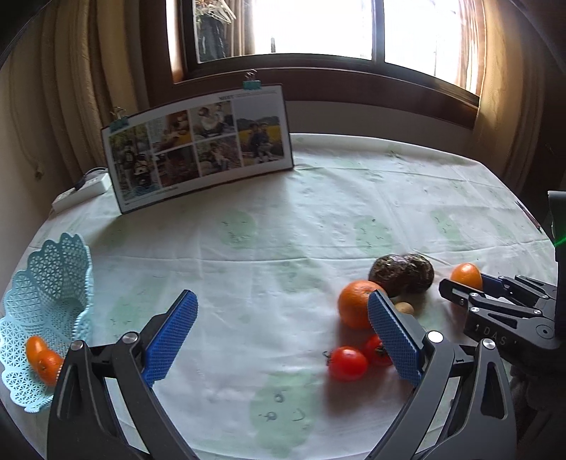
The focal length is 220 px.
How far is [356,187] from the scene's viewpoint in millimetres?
299

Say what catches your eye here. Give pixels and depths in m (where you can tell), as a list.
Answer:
- light blue lattice basket [53, 283]
- tomatoes [347, 363]: 0.112 m
- white power strip [81, 193]
- photo board [198, 152]: 0.287 m
- orange [42, 357]

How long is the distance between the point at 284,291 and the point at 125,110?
745 millimetres

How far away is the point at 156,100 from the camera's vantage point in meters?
0.570

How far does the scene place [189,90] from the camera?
0.563m

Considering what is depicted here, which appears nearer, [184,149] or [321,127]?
[184,149]

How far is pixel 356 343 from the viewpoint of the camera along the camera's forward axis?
0.142 metres

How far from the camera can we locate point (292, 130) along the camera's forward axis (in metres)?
0.647

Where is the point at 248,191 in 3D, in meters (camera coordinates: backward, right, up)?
(-0.299, -0.045, 0.056)

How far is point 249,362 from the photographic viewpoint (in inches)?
5.34

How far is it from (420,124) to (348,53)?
1.265 feet

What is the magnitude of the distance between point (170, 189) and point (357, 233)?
0.872 feet

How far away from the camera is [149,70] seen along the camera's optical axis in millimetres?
486

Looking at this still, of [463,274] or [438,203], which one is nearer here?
[463,274]

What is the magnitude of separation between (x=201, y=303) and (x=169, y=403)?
9.3 centimetres

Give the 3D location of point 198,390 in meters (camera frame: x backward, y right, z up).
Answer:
(-0.117, -0.059, -0.114)

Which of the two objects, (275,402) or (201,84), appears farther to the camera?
(201,84)

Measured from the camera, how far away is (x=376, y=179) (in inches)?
12.42
